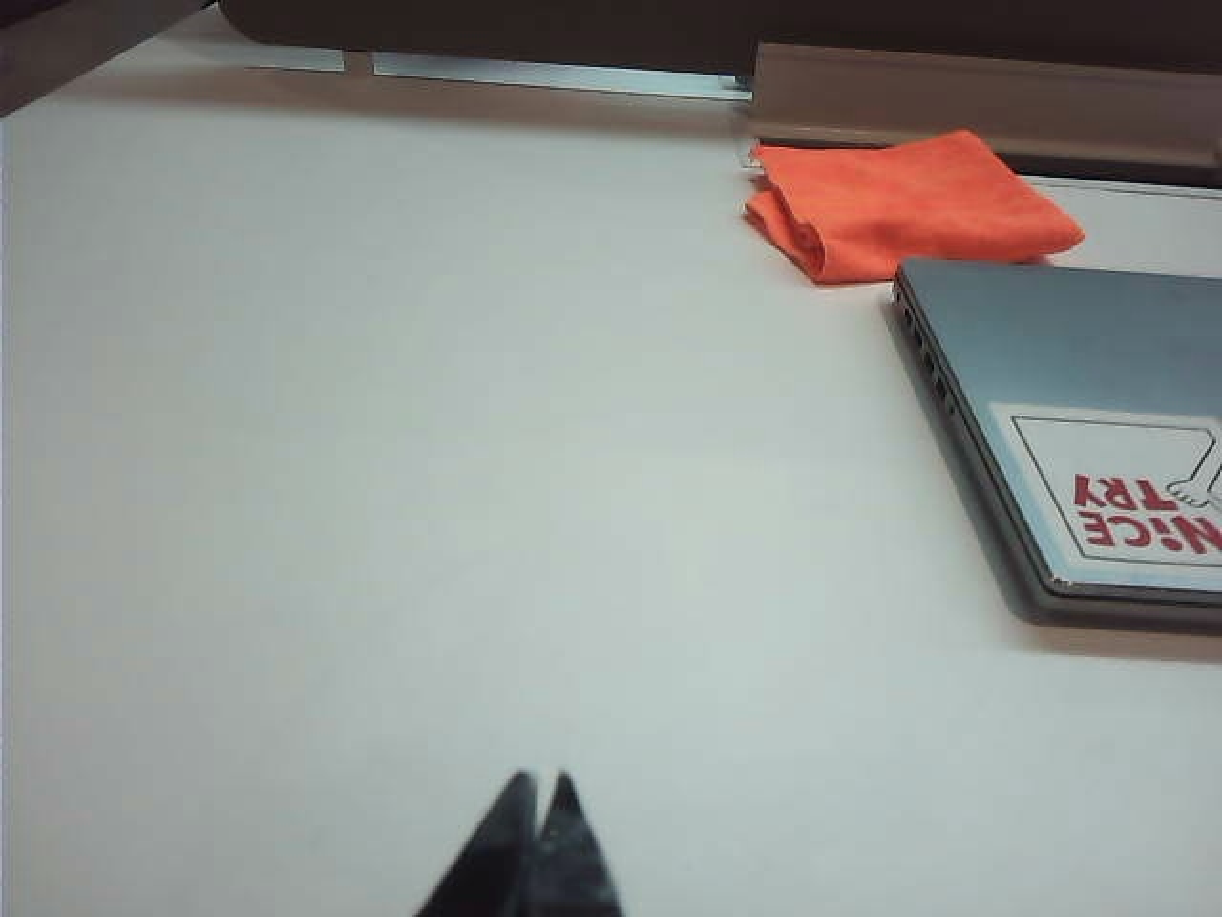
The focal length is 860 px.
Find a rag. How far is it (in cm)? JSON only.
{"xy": [907, 203], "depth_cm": 52.2}
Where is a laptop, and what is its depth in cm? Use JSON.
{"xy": [1089, 438], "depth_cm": 32.9}
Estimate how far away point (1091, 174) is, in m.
0.637
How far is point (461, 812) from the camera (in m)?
0.219
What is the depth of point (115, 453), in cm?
32.2
